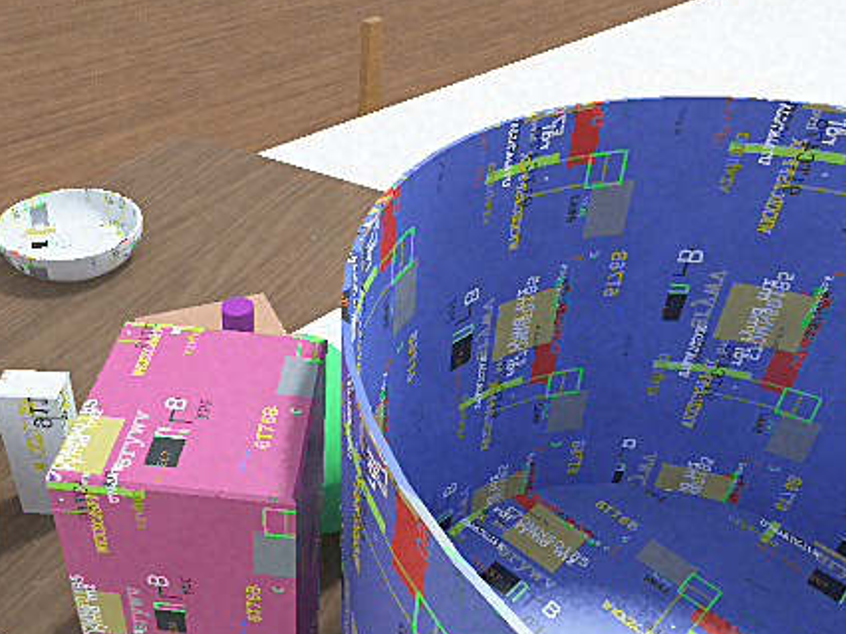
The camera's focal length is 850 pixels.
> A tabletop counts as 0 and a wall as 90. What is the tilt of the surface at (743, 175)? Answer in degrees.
88
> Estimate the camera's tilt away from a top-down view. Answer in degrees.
54
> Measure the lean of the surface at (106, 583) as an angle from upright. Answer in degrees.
0
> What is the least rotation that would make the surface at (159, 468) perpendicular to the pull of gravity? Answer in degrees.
0
